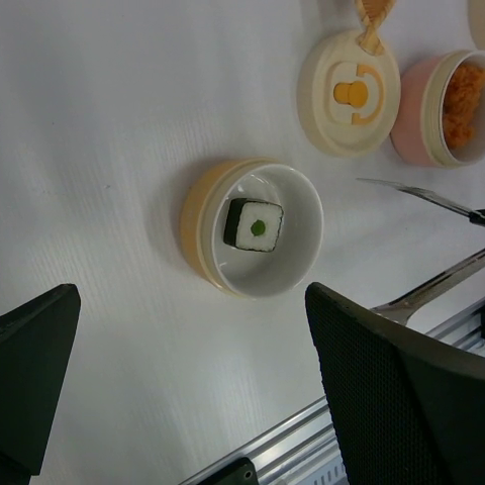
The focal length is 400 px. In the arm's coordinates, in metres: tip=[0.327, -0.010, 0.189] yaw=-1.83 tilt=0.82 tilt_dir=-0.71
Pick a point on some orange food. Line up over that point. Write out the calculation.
Orange food: at (469, 80)
Where the gripper would land: (97, 237)
Gap right in the image ≈ 0.367 m
Gap up in the image ≈ 0.140 m
Image right, in the arm's axes = (cos(yaw), sin(yaw)) = (cos(-1.83), sin(-1.83)) = (-0.256, -0.967)
Image up, in the arm's axes = (-sin(yaw), cos(yaw)) = (0.967, -0.256)
Move = gap right × image right + gap up × image up = 0.367 × (-0.256, -0.967) + 0.140 × (0.967, -0.256) = (0.041, -0.391) m
New position = tip + move = (0.327, -0.010) + (0.041, -0.391) = (0.368, -0.401) m
Length of the move = √(0.041² + (-0.391)²) = 0.393 m
Already lined up (within 0.02 m)? 0.393 ≥ 0.02, so no
